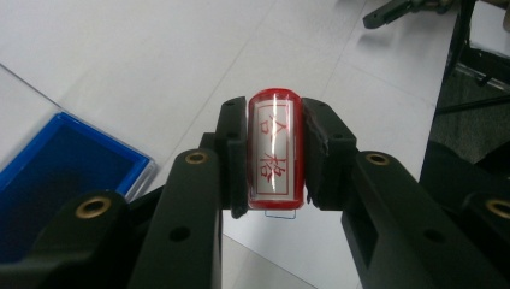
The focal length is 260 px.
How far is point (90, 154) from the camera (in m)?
0.194
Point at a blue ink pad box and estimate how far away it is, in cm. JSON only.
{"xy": [54, 175], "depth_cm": 18.6}
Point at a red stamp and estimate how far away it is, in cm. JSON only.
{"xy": [274, 149], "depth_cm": 10.1}
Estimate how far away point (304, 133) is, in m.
0.103
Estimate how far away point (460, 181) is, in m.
0.335
